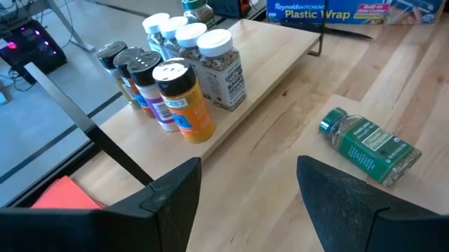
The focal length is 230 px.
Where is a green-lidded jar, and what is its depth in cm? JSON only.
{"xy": [376, 150], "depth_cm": 25.9}
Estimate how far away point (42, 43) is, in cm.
231.2
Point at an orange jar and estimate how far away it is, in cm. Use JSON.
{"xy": [173, 75], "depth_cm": 24.1}
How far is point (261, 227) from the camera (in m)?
0.272
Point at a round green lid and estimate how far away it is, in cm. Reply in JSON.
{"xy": [337, 112], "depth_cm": 30.9}
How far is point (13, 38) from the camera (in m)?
2.148
